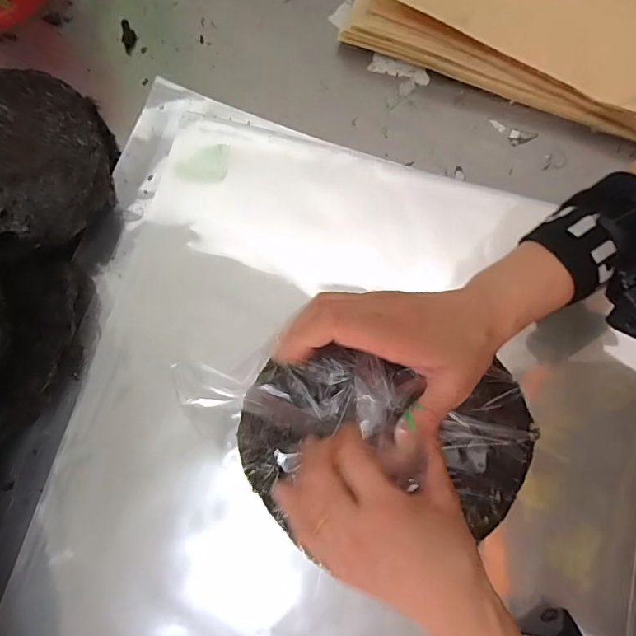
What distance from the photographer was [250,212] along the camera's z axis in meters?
0.410

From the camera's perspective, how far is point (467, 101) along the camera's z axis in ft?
1.494

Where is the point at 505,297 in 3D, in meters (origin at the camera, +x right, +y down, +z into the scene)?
(0.129, -0.013, 0.322)

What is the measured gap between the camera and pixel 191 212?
0.405 m

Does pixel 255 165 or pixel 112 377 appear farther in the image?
pixel 255 165

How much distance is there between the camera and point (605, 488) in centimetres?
43.3

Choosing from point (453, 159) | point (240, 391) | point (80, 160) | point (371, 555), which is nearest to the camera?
point (371, 555)

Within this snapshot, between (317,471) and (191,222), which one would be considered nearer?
(317,471)

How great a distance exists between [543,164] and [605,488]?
30.7 centimetres

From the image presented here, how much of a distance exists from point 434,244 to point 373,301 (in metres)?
0.138

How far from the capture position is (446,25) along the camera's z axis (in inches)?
16.61

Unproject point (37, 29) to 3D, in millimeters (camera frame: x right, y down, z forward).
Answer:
(-271, -277, 453)

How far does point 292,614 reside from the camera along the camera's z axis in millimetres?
326

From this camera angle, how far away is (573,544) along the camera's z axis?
1.425 feet

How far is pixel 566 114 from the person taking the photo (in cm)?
44.0

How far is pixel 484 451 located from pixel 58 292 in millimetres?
347

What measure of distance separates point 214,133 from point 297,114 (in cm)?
7.8

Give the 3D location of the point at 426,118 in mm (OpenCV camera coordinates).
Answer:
(101, -186, 444)

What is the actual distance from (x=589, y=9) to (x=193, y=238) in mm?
440

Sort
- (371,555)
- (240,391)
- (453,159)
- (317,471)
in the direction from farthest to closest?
(453,159)
(240,391)
(317,471)
(371,555)

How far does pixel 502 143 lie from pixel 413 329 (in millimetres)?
243

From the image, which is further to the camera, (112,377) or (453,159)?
(453,159)

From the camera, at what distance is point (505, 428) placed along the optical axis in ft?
1.105
